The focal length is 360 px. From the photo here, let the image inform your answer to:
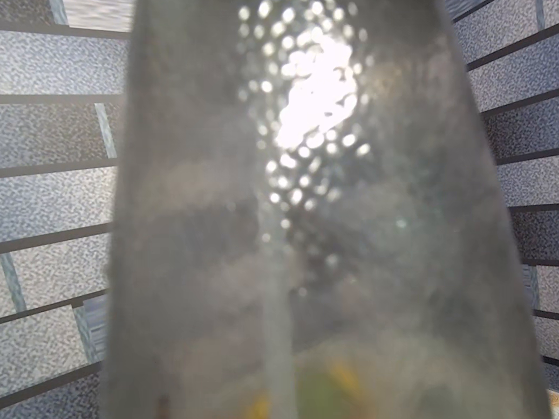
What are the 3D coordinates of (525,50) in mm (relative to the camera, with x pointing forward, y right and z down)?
(555, 404, -245)

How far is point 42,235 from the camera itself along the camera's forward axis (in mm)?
545

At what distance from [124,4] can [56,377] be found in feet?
1.662

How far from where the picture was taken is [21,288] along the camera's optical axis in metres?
0.529

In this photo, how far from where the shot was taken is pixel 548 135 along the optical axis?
53.5 centimetres

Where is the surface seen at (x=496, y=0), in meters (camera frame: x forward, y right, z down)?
(0.588, 0.368, -0.330)

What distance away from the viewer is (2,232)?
52.8 centimetres

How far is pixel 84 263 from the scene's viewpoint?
0.563m

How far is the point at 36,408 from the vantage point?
523 millimetres

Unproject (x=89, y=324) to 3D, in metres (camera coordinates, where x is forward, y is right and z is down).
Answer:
(0.557, -0.259, 0.154)

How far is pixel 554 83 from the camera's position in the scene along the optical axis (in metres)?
0.521

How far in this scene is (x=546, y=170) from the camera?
54.1cm

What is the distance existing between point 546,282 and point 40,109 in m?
0.809

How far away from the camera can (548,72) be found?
1.730 feet
